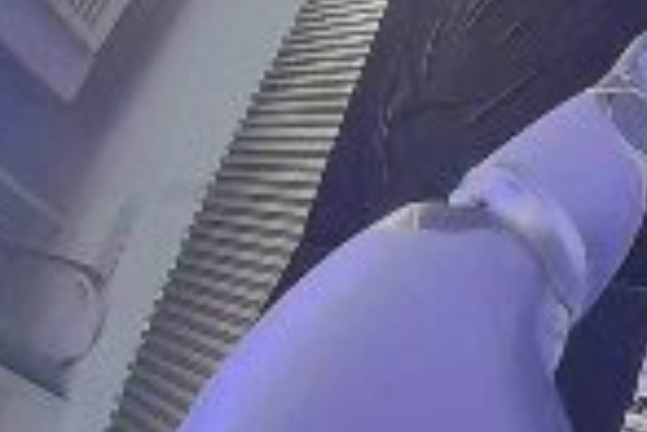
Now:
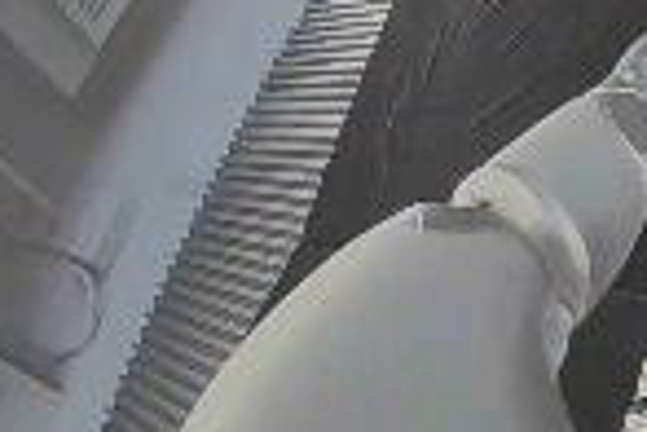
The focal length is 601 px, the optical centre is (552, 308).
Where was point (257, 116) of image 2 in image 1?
[255, 117]
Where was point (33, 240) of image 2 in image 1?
[33, 247]
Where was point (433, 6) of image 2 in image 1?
[429, 3]
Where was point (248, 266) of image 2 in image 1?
[243, 266]
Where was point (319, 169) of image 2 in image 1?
[317, 168]
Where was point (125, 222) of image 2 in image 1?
[124, 227]
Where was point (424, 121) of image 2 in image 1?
[422, 118]
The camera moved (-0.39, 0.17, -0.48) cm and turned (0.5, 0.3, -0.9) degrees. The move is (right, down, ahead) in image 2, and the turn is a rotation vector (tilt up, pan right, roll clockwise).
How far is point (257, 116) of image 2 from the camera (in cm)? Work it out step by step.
Match in image 1: (255, 117)
Lens distortion: too large to triangulate
Depth ≈ 138.6 cm
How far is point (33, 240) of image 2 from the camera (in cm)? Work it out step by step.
Match in image 1: (33, 247)
Lens distortion: too large to triangulate
Depth ≈ 125.3 cm
